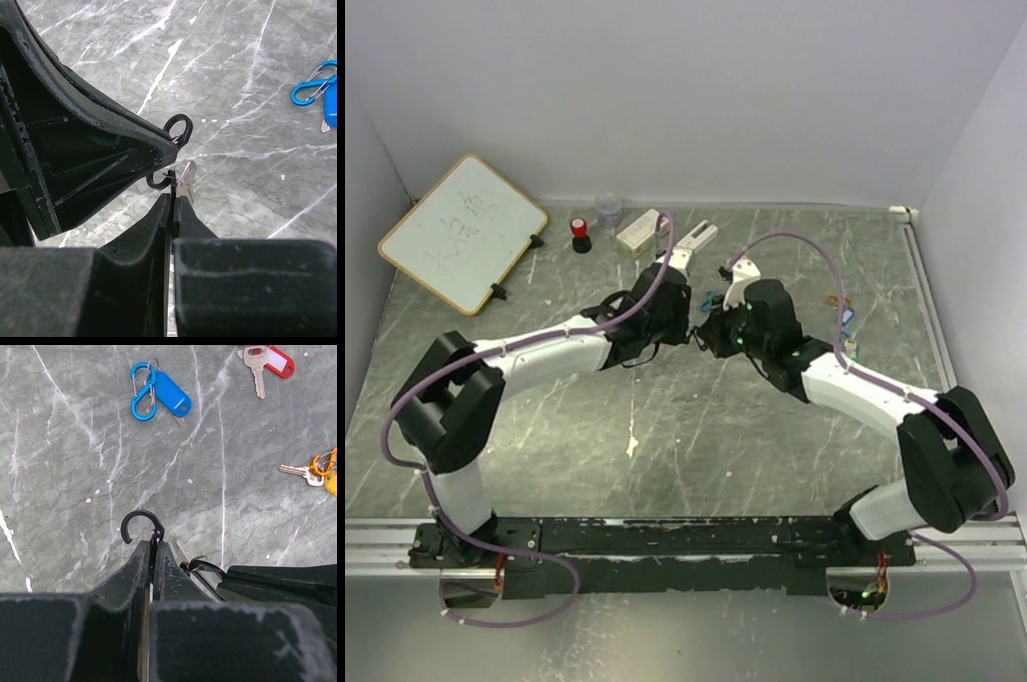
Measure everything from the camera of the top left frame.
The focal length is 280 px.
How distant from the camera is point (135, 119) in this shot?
0.472 feet

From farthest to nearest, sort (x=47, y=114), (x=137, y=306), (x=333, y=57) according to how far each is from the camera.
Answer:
1. (x=333, y=57)
2. (x=47, y=114)
3. (x=137, y=306)

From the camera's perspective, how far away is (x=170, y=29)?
0.307m

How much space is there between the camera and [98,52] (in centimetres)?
33.3

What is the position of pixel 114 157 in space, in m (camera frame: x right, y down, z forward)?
(-0.025, -0.005, 0.133)

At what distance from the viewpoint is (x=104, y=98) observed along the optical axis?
0.131 meters

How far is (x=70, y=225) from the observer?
13.1cm

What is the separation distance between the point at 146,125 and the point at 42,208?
68 millimetres

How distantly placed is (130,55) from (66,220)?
9.60 inches

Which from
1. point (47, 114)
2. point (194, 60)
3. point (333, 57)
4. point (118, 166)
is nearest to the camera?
point (47, 114)

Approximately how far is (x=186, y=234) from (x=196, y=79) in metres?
0.229

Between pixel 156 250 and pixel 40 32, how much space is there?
0.391 metres

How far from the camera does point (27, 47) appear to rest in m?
0.075

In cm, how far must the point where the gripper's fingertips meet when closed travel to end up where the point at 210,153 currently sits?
12.6

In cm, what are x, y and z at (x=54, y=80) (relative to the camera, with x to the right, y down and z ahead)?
(-3.4, -2.6, 8.4)

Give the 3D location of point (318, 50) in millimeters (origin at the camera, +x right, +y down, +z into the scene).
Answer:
(142, -111, 250)

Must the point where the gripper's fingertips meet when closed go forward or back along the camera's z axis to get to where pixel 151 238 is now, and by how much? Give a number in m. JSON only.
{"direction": "back", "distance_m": 0.064}

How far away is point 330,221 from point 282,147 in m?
0.076

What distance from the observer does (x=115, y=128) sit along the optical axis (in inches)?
4.55

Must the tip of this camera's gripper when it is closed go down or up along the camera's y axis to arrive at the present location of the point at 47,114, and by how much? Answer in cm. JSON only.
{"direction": "up", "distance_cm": 3.4}

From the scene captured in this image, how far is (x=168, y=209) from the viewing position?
0.117 meters

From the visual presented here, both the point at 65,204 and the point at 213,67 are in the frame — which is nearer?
the point at 65,204

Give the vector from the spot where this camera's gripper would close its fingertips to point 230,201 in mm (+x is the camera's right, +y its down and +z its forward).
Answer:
(51, 15, 103)

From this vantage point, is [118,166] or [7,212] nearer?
[7,212]

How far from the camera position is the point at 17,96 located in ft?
0.279

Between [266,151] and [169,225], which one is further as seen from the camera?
[266,151]

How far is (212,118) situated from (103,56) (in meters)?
0.158
